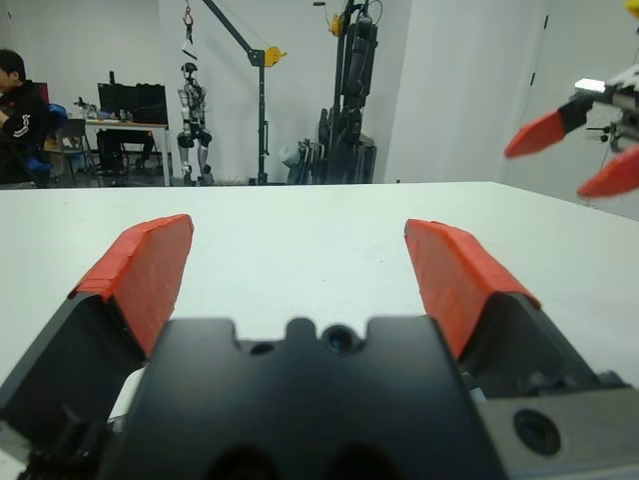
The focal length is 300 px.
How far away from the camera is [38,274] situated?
0.29 metres

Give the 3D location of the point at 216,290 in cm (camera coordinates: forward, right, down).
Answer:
(27.5, -7.7, 3.6)

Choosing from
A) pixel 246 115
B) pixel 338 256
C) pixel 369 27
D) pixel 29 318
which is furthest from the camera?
pixel 246 115

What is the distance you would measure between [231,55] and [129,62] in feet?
3.75

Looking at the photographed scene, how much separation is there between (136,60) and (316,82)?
5.942 ft

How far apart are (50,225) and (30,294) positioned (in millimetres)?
183

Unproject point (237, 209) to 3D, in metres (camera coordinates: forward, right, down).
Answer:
(0.501, -0.106, -0.070)

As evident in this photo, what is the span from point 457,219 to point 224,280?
471 millimetres

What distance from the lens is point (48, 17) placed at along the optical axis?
2.70 meters

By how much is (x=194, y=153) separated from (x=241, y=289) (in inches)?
88.78

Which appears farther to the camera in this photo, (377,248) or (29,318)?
(377,248)

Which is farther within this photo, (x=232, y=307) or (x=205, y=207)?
(x=205, y=207)

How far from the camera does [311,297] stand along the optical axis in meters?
0.28

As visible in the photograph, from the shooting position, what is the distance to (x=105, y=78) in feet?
9.78

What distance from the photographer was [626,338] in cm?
26.0

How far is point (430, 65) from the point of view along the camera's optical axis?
252.7 centimetres

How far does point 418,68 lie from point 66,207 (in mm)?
2876

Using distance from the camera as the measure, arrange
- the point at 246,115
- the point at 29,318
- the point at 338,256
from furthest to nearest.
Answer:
the point at 246,115 → the point at 338,256 → the point at 29,318

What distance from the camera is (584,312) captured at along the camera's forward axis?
0.29 meters

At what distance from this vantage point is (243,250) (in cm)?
35.7

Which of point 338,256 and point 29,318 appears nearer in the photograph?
point 29,318

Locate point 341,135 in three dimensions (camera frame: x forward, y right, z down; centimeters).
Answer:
(196.3, 27.1, -75.8)

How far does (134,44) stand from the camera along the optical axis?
2920 millimetres
